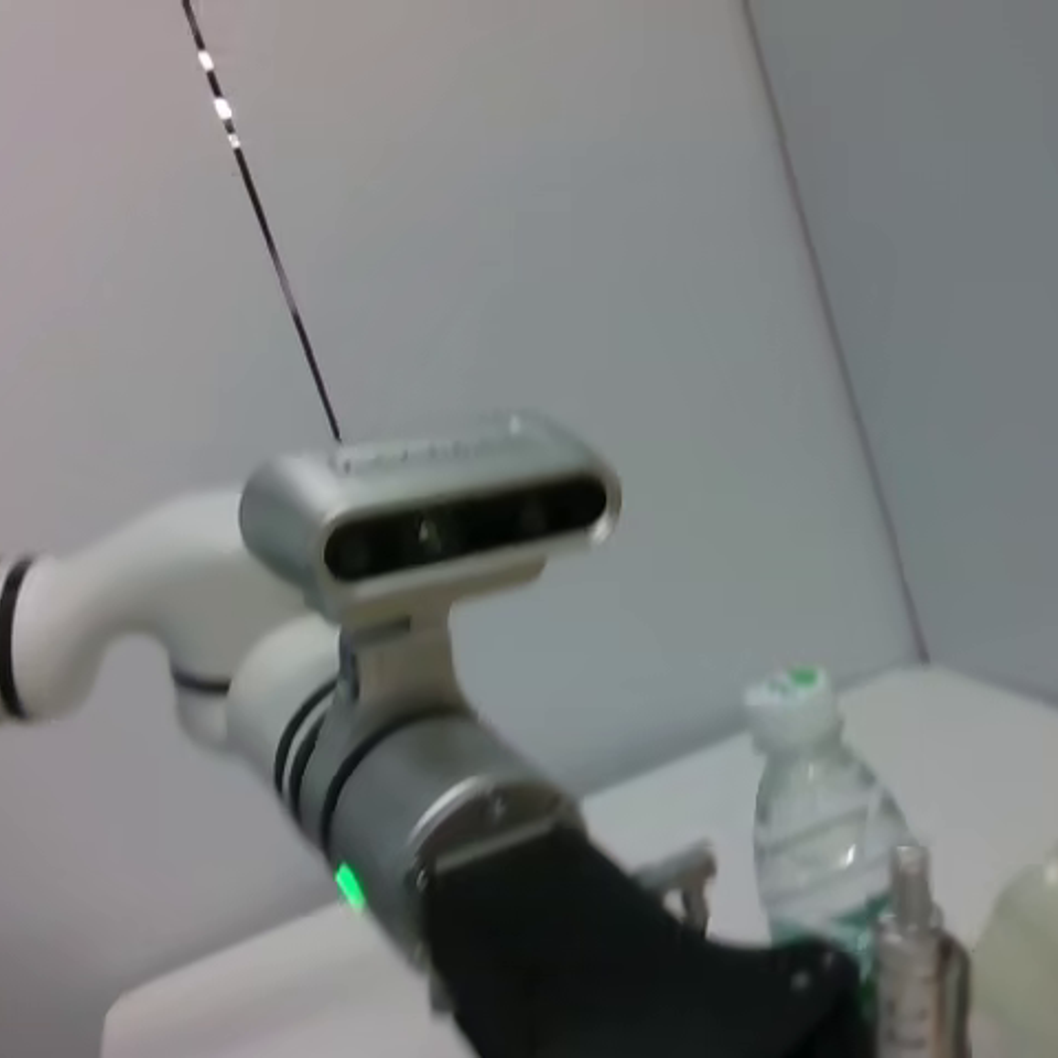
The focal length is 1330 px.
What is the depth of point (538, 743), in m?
0.910
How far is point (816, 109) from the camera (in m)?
0.856
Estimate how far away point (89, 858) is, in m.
0.824
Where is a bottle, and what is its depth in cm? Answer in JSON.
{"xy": [827, 832], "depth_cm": 45.6}
